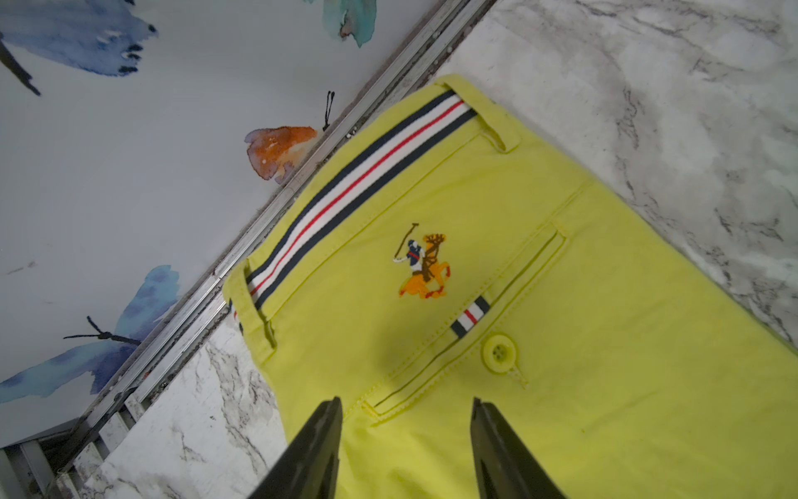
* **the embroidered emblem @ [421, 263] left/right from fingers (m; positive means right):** 0.011
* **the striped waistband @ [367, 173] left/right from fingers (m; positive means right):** -0.022
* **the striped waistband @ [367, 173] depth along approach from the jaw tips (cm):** 11.7
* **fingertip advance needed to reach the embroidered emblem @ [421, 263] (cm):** 7.8
